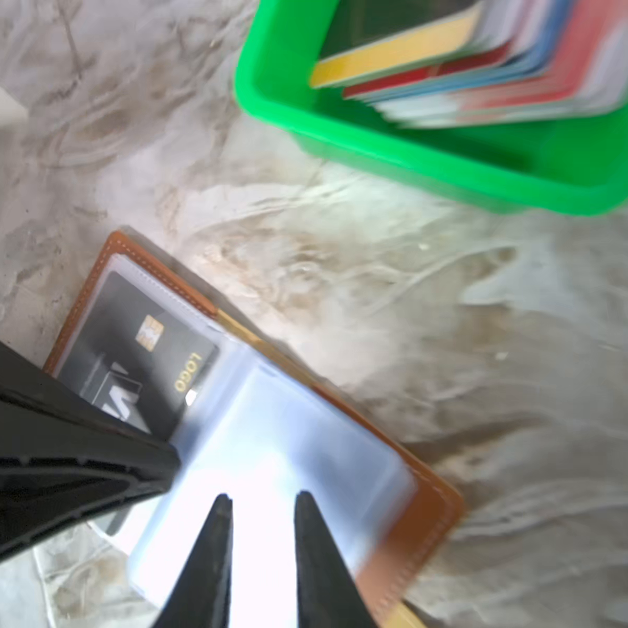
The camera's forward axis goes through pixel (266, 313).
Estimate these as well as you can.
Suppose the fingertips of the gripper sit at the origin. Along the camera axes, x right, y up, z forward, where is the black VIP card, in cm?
[-5.0, 3.3, 4.1]

